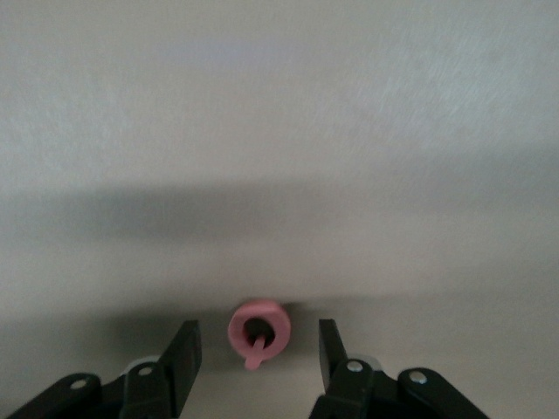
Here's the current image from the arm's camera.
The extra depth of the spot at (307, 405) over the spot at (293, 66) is 3.1 cm.
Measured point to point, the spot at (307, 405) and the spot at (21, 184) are 20.0 cm apart.
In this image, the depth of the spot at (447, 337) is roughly 18.1 cm.
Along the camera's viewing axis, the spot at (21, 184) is 18.0 cm out.
